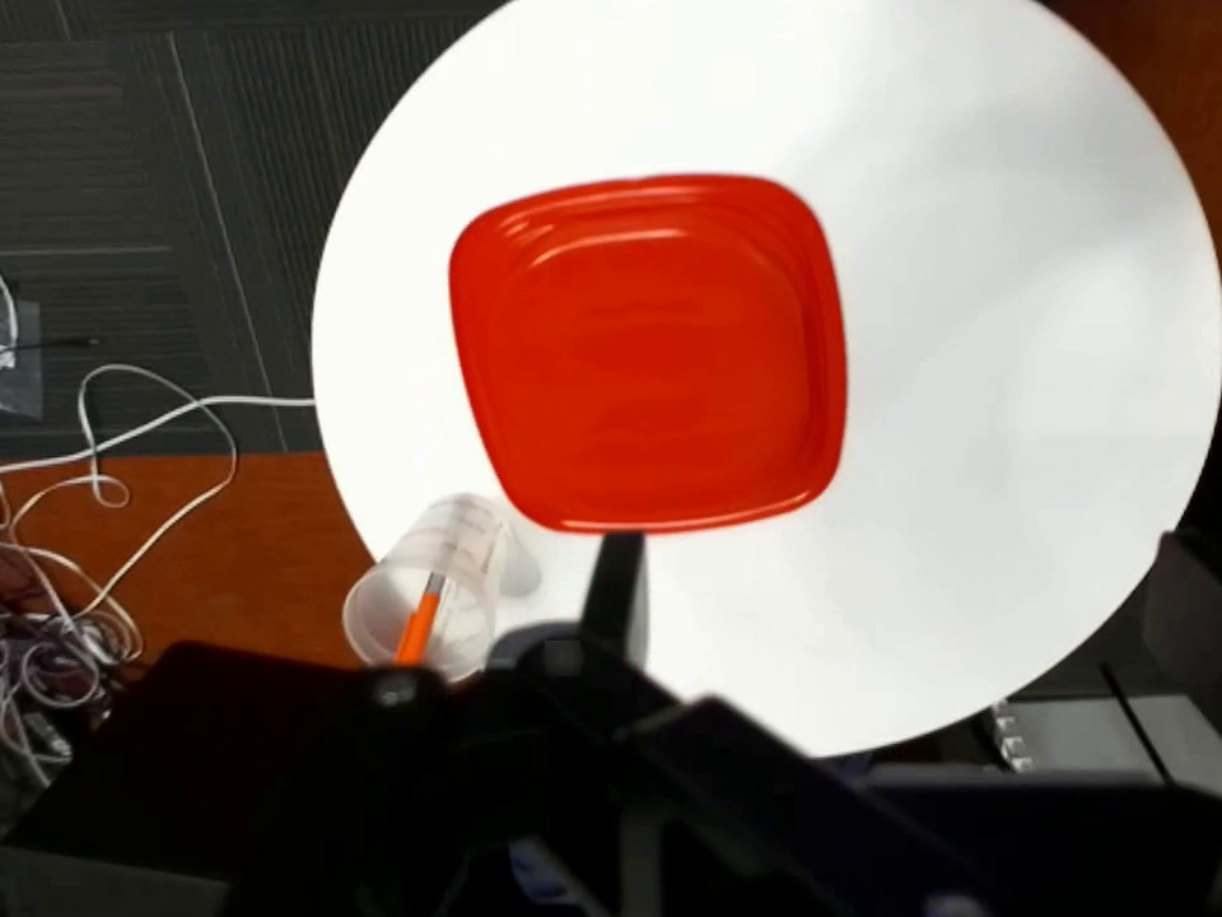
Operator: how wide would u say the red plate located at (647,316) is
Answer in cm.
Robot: 25
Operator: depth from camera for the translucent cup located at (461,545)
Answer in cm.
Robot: 60
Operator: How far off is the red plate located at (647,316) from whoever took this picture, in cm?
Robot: 60
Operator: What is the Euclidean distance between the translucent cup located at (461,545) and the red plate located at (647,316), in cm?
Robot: 19
